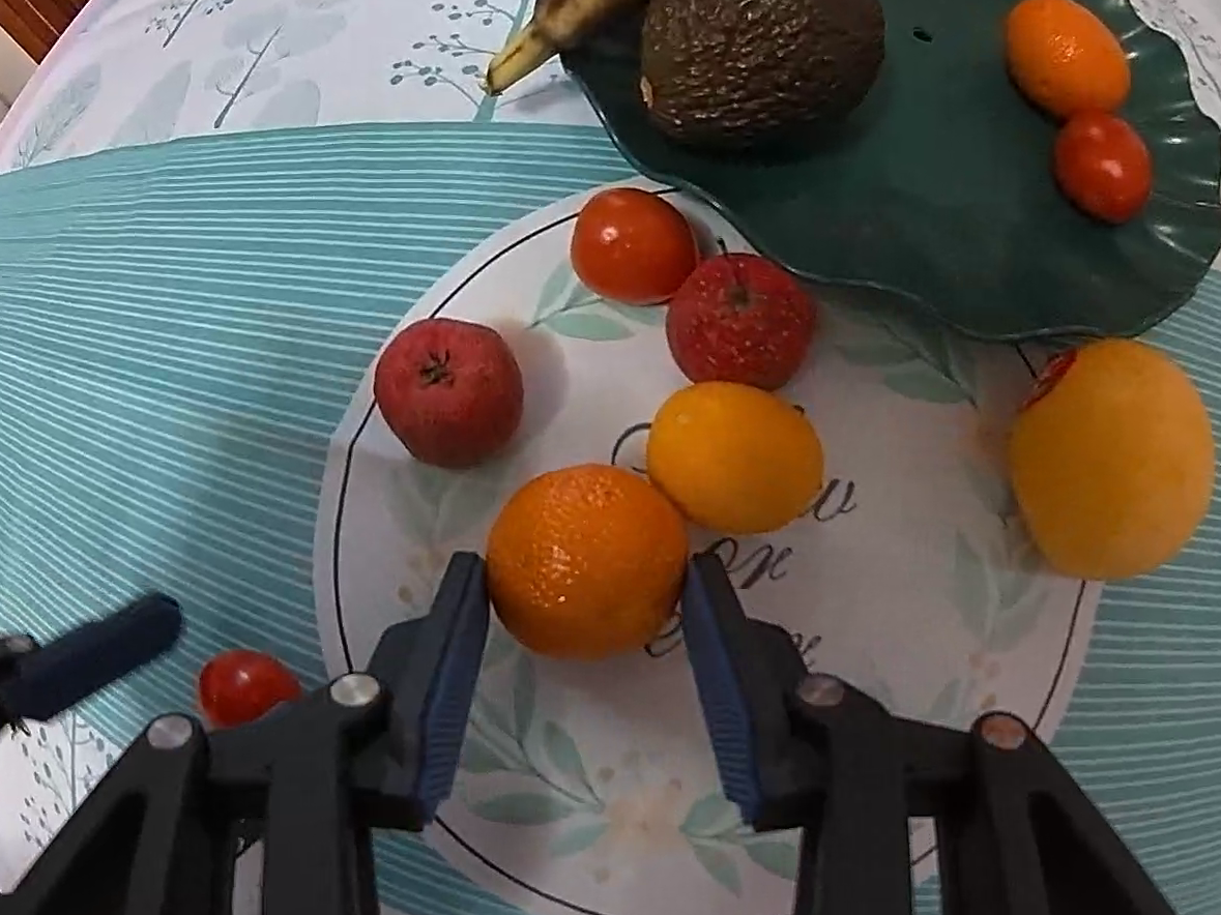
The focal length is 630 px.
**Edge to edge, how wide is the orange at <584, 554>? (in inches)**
1.5 inches

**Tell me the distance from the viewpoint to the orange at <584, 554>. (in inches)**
4.3 inches

